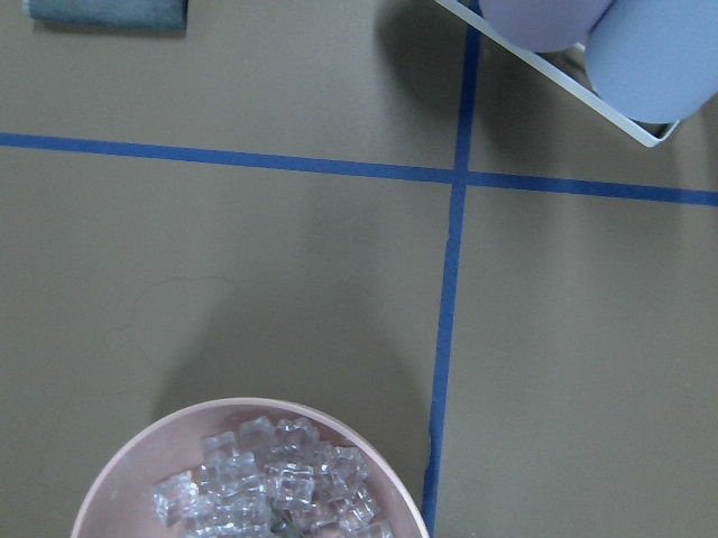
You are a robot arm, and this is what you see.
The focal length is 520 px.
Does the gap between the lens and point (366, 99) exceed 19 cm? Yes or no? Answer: Yes.
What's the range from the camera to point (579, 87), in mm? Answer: 359 mm.
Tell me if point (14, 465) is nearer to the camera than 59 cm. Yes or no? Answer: Yes.
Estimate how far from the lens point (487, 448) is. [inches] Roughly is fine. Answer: 14 in.
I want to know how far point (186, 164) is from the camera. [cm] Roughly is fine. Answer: 39 cm.
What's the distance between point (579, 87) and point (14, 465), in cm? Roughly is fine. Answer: 49 cm.
